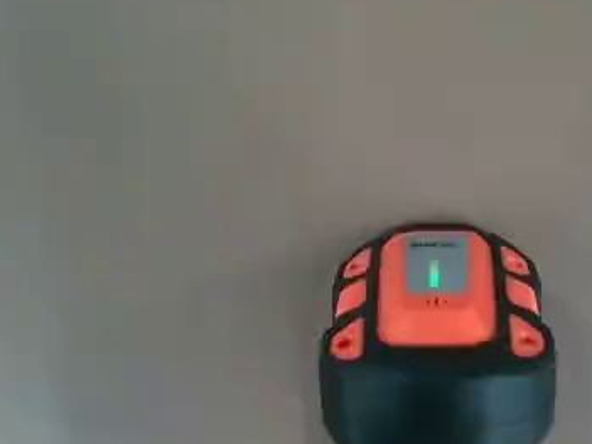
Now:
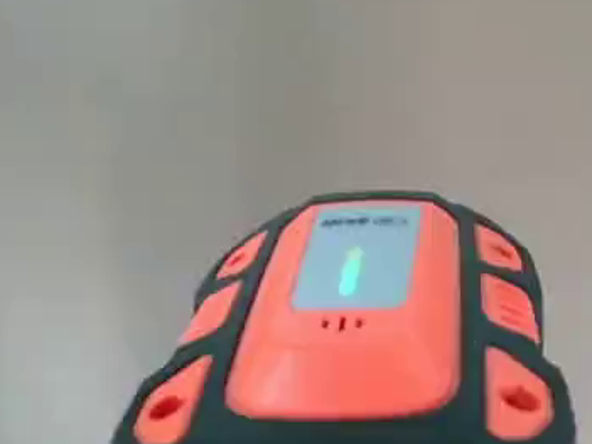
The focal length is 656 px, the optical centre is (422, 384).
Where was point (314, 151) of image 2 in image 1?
[130, 91]
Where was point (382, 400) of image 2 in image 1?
moved
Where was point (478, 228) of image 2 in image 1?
moved
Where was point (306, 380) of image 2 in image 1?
moved
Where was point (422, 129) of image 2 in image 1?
[294, 46]
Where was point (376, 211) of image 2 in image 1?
moved
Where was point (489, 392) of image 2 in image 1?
moved
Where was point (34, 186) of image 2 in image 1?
out of view
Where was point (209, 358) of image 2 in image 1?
moved
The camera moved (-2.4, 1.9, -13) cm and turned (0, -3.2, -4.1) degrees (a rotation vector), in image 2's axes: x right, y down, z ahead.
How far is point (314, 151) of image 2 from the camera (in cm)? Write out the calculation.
In image 1: (130, 91)
Lens distortion: small
With the camera's turn undone = (130, 91) rotated by (0, 3.2, 4.1) degrees = (194, 79)
Disparity in x = 194 - 314 = -120 px
Pixels from centre = 194 - 422 = -228 px
Depth = (focal length · move right - pixels from centre · move ahead) / disparity = (656 · (-2.4) - (-228) · (-13)) / (-120) = (-1574.4 - 2964) / (-120) = -4538.4 / (-120) = 37.8 cm
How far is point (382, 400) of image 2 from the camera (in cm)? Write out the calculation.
In image 1: it moved, so can't triangulate
Depth ≈ 9.1 cm
